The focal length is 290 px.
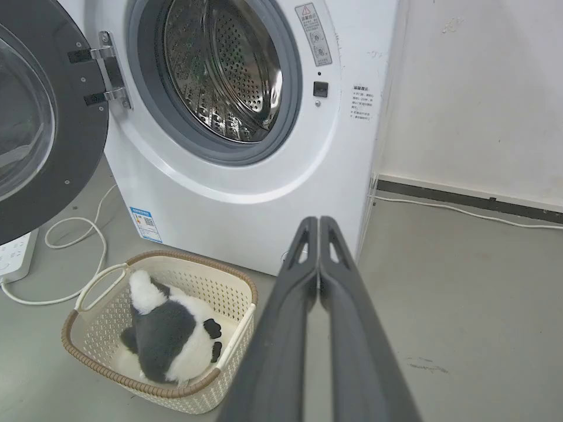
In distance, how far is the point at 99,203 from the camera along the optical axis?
108.4 cm

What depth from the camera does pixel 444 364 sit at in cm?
55.8

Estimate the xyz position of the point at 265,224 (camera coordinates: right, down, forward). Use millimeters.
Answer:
(-34, 28, 629)

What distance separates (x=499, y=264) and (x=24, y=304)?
124.0 cm

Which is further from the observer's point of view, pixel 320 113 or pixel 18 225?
pixel 18 225

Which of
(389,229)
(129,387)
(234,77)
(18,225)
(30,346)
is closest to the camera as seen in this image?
(129,387)

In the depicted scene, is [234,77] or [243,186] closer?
[243,186]

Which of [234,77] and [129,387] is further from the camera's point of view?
[234,77]

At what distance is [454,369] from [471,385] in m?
0.038

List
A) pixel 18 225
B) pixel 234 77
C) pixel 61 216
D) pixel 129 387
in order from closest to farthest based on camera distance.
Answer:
pixel 129 387, pixel 18 225, pixel 234 77, pixel 61 216

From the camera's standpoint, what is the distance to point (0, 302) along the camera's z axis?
74.7 cm

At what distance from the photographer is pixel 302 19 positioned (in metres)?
0.395

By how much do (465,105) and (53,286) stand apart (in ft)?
4.050

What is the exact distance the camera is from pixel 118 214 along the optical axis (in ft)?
3.346

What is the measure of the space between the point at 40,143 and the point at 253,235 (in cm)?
39.9

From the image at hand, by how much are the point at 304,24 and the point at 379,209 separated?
2.336ft

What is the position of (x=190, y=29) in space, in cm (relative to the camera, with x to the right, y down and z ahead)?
(-19.6, -39.6, 64.0)

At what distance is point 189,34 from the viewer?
25.32 inches

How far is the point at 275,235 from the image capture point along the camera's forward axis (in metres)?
0.637

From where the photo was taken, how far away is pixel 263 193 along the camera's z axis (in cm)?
59.8

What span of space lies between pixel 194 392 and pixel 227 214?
34.5 cm

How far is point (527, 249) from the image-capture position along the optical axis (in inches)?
31.10

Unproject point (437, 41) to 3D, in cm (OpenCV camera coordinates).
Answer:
(42.9, -46.9, 74.5)
